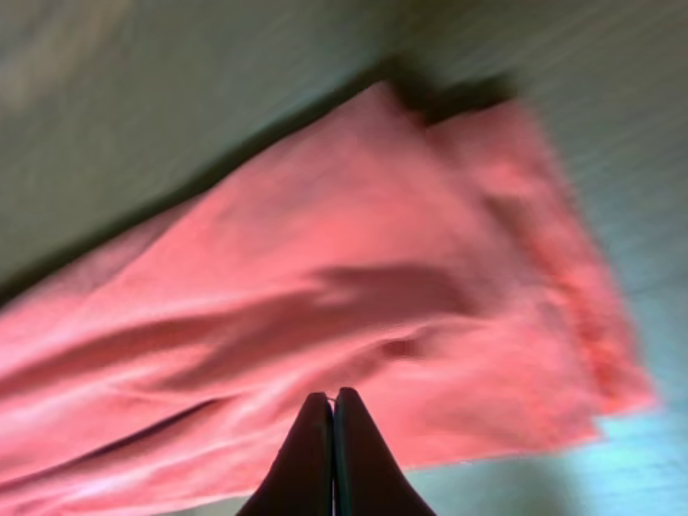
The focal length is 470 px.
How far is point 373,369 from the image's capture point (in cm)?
19.3

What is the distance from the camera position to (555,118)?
13.7 cm

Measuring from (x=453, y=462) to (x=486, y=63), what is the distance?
171 millimetres

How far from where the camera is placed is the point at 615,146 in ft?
0.452

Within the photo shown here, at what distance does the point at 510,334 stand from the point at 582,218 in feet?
0.165

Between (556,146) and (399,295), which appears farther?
(399,295)

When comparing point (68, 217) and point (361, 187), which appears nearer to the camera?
point (361, 187)

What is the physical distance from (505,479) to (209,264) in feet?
0.539

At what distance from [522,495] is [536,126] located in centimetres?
17.1

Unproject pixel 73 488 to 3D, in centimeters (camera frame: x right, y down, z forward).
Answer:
(-15.7, 13.4, 26.4)

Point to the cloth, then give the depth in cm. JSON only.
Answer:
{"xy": [304, 287], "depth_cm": 18.1}

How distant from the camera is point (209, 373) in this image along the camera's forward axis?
203 mm

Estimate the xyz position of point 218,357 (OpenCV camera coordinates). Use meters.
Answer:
(-0.054, 0.043, 0.200)

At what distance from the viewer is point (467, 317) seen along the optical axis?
173 millimetres

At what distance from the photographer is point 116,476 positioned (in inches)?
9.95

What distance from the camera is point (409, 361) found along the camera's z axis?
0.189 metres

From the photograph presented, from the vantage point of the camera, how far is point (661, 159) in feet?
0.451

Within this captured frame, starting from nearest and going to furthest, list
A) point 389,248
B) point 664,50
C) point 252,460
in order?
point 664,50, point 389,248, point 252,460
